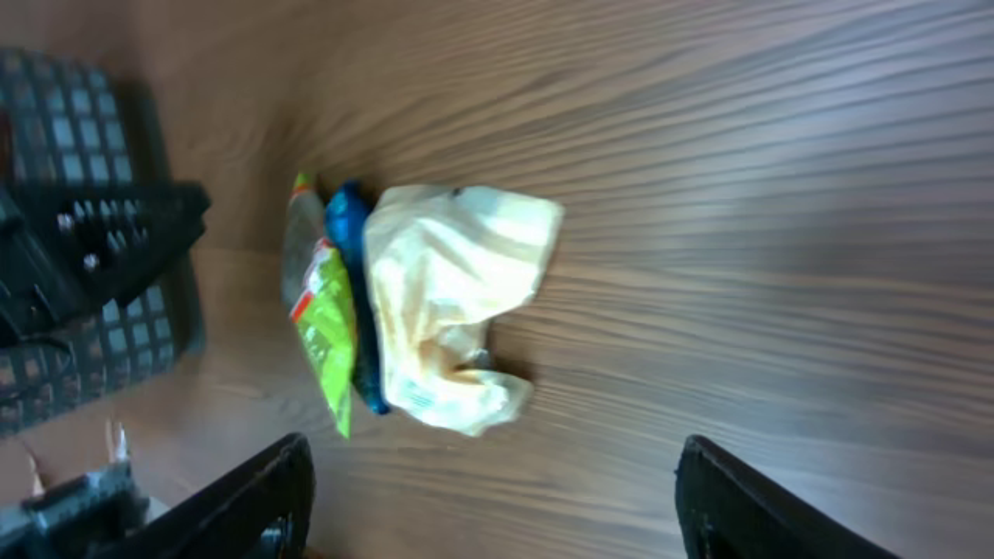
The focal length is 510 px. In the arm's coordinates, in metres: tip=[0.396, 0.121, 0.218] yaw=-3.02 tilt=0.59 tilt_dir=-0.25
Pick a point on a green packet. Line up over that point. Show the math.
Green packet: pixel (322, 315)
Going straight down, the gripper lands at: (708, 265)
Error right in the picture ≈ -0.256 m
Error up in the picture ≈ -0.058 m
Picture right, in the arm's axes = (cos(yaw), sin(yaw)) = (cos(-3.02), sin(-3.02)) = (-0.993, -0.121)
Picture up, in the arm's axes = (-sin(yaw), cos(yaw)) = (0.121, -0.993)
Move = error right × picture right + error up × picture up = -0.256 × (-0.993, -0.121) + (-0.058) × (0.121, -0.993) = (0.247, 0.089) m
New position = tip + move = (0.396, 0.121) + (0.247, 0.089) = (0.643, 0.210) m
Length of the move = √(0.247² + 0.089²) = 0.263 m
Lined up before moving (within 0.02 m)? 0.263 ≥ 0.02, so no
